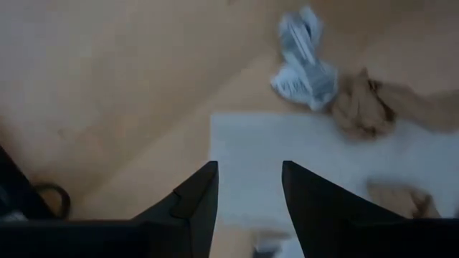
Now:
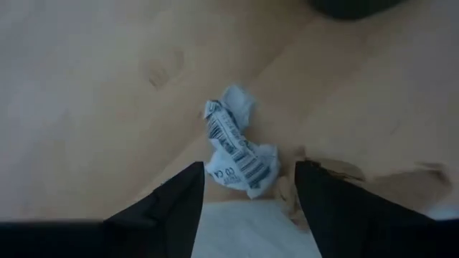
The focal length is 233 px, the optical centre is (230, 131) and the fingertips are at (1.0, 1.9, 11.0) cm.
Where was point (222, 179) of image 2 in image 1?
[289, 92]
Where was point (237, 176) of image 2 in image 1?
[304, 89]
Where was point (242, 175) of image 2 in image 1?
[311, 87]
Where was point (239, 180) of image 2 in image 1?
[306, 92]
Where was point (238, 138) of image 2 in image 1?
[313, 53]
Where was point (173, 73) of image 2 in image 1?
out of view
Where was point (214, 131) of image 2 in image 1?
[290, 46]
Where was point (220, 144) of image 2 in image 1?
[295, 58]
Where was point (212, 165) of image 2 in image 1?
[280, 79]
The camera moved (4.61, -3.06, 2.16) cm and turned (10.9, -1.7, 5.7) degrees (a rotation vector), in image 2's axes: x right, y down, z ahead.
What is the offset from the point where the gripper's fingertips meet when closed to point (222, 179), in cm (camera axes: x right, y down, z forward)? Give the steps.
Same point in image 1: (289, 92)
Lens distortion: small
Corrected for the turn = (289, 92) rotated by (-10.9, 1.7, -5.7) degrees = (293, 131)
Parallax in x = 293 - 222 = 71 px
Pixels from centre = 293 - 230 = 63 px
Depth = (focal length * move right - pixels from centre * move ahead) / parallax = (233 * 4.61 - 63 * 2.16) / 71 = (1074.13 - 136.08) / 71 = 938.05 / 71 = 13.2 cm
Right of the camera = (x - centre x) * depth / focal length = (222 - 230) * 13.2 / 233 = -0.5 cm
Down from the camera = (y - centre y) * depth / focal length = (179 - 131) * 13.2 / 233 = 2.7 cm
From the fingertips = (right, down, depth) - fingertips = (-0.5, 2.7, 13.2) - (1.0, 1.9, 11.0) = (-1.5, 0.8, 2.2) cm
If I closed now, would that point be between the fingertips? no
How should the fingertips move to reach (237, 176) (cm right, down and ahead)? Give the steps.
Same point in image 1: (304, 89)
Lens distortion: small
Corrected for the turn = (304, 89) rotated by (-10.9, 1.7, -5.7) degrees = (308, 126)
Parallax in x = 308 - 237 = 71 px
Pixels from centre = 308 - 230 = 78 px
Depth = (focal length * move right - pixels from centre * move ahead) / parallax = (233 * 4.61 - 78 * 2.16) / 71 = (1074.13 - 168.48) / 71 = 905.65 / 71 = 12.8 cm
Right of the camera = (x - centre x) * depth / focal length = (237 - 230) * 12.8 / 233 = 0.4 cm
Down from the camera = (y - centre y) * depth / focal length = (176 - 131) * 12.8 / 233 = 2.5 cm
From the fingertips = (right, down, depth) - fingertips = (0.4, 2.5, 12.8) - (1.0, 1.9, 11.0) = (-0.6, 0.6, 1.8) cm
If I closed now, would that point be between the fingertips? maybe
